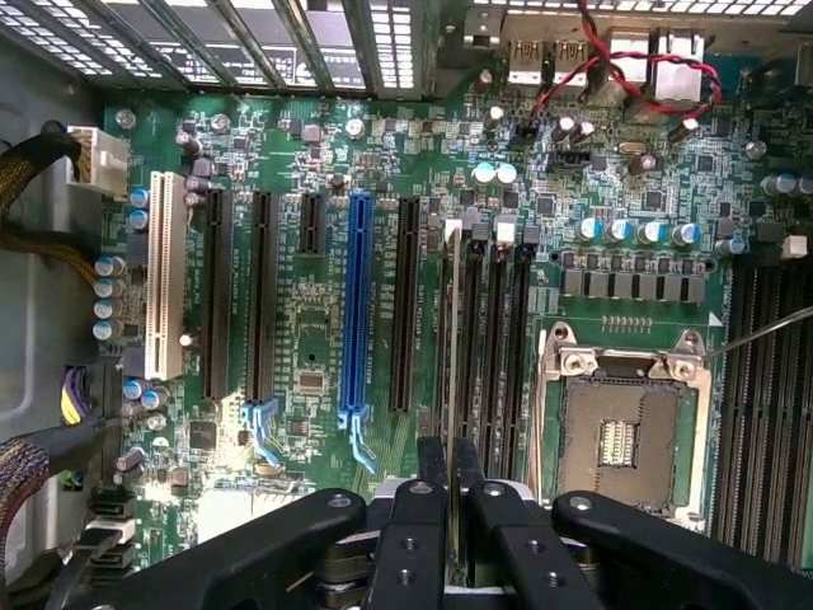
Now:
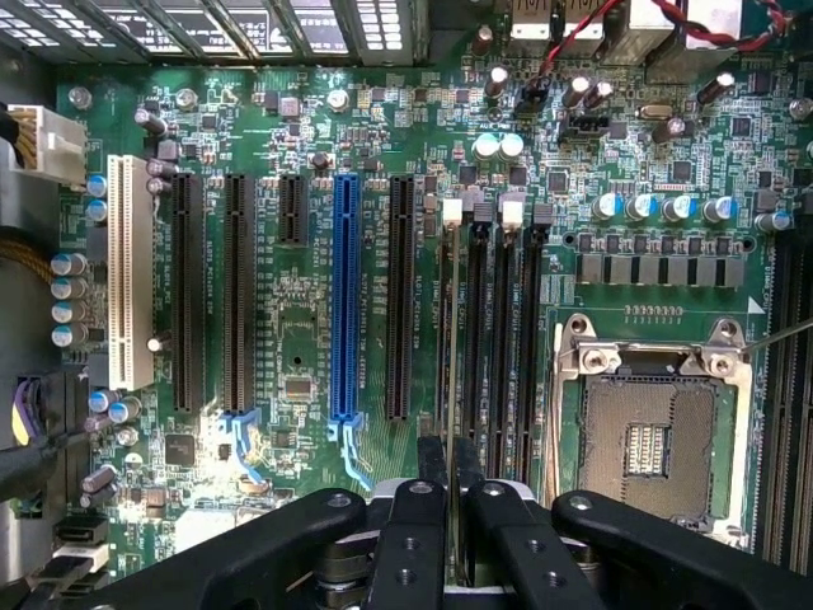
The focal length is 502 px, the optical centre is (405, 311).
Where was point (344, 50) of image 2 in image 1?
[362, 85]
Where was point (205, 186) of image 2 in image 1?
[234, 200]
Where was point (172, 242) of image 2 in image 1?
[204, 249]
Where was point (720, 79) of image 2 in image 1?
[686, 123]
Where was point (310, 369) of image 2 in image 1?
[323, 365]
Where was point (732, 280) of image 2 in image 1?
[694, 296]
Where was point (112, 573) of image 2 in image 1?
[137, 546]
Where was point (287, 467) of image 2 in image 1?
[299, 452]
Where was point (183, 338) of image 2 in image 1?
[211, 335]
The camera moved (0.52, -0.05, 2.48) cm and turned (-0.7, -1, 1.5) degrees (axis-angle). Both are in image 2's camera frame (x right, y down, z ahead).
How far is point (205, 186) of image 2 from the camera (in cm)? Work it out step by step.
In image 1: (234, 200)
Lens distortion: small
Corrected for the turn = (234, 200) rotated by (0.7, 1, -1.5) degrees = (240, 199)
Shift in x = 240 - 205 = 35 px
Pixels from centre = 240 - 405 = -165 px
Depth = (focal length × move right - pixels from centre × move ahead) / shift = (502 × 0.52 - (-165) × 2.48) / 35 = (261.04 - (-409.2)) / 35 = 670.24 / 35 = 19.1 cm
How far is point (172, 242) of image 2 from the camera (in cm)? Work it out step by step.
In image 1: (204, 249)
Lens distortion: small
Corrected for the turn = (204, 249) rotated by (0.7, 1, -1.5) degrees = (212, 248)
Shift in x = 212 - 172 = 40 px
Pixels from centre = 212 - 405 = -193 px
Depth = (focal length × move right - pixels from centre × move ahead) / shift = (502 × 0.52 - (-193) × 2.48) / 40 = (261.04 - (-478.64)) / 40 = 739.68 / 40 = 18.5 cm
